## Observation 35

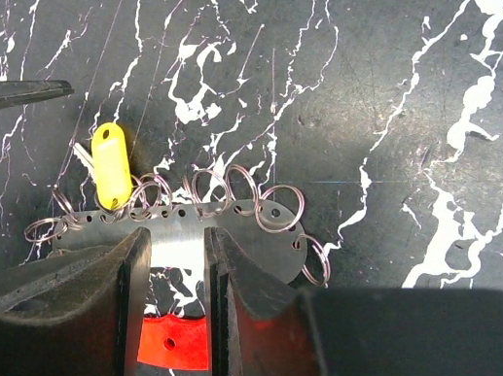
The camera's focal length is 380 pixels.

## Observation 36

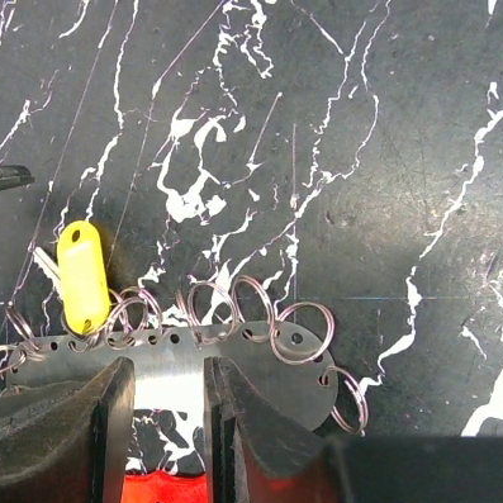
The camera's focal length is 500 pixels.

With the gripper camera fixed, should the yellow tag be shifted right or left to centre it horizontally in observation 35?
Right

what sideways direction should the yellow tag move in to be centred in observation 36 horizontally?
Right

